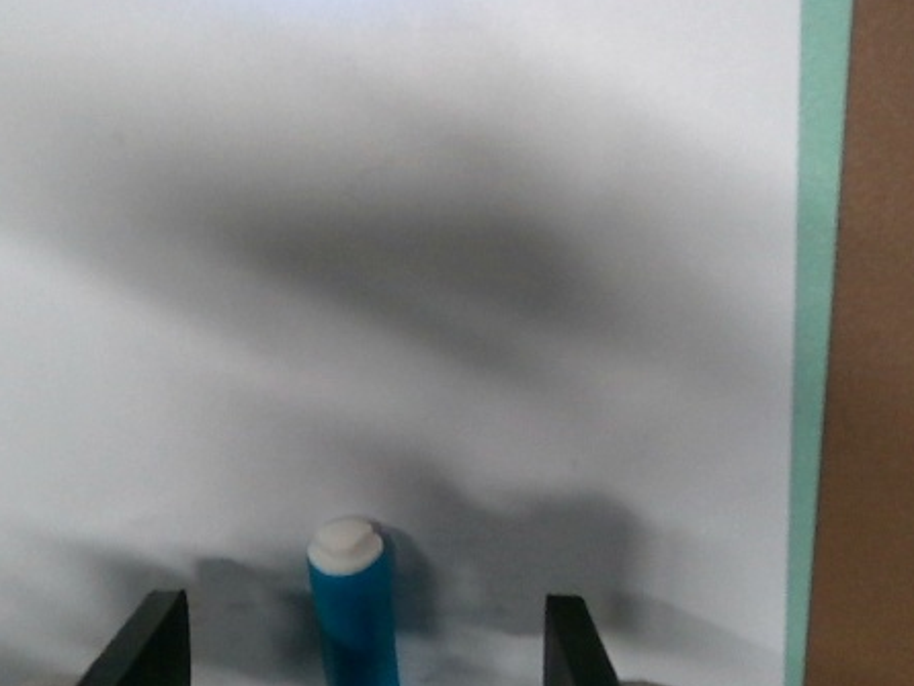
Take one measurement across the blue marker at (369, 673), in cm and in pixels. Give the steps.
Actual size ≈ 1.5 cm
Endpoints: (327, 677), (399, 671)
Size in pixels = √((399 − 327)² + (677 − 671)²) = 72 px
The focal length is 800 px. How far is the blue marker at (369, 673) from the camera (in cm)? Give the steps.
Distance = focal length × actual size / size in pixels = 800 × 1.5 / 72 = 16.7 cm
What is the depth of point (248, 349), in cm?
15.8
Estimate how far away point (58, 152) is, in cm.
14.9
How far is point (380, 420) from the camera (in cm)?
16.1
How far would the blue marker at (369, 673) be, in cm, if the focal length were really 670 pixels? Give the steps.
Distance = focal length × actual size / size in pixels = 670 × 1.5 / 72 = 14.0 cm
